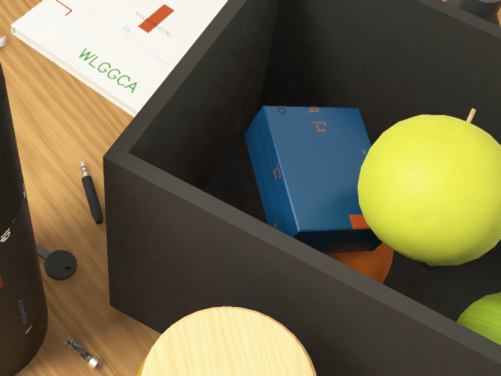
* **deeper of the plug located at (91, 195) and the spot at (149, 12):** spot at (149, 12)
* **deeper of the key located at (58, 263) and the spot at (284, 174):** key located at (58, 263)
* **deeper of the bolt located at (84, 354) and the spot at (297, 227):** bolt located at (84, 354)
